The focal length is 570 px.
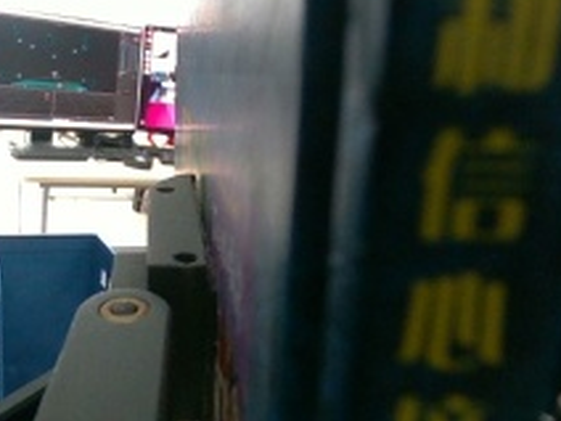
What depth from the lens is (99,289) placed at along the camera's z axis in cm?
43.3

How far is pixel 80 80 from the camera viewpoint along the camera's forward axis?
1.788 metres

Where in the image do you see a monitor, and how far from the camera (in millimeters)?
(51,64), 1708 millimeters

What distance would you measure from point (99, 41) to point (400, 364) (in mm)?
1927

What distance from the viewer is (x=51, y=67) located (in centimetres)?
170.9

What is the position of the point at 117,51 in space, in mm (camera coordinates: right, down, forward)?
(-540, -527, 1852)

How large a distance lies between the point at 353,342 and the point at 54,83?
1873mm

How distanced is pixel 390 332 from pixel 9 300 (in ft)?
1.365

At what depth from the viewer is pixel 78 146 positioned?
1804 mm

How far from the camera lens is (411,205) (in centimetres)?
4.6

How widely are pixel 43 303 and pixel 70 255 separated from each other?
4.3 cm

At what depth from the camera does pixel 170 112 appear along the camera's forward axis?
2.013 metres

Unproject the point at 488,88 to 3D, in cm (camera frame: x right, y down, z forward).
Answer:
(1.5, -0.9, 4.5)

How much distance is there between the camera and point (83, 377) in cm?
6.4

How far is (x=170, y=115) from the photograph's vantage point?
2015 millimetres
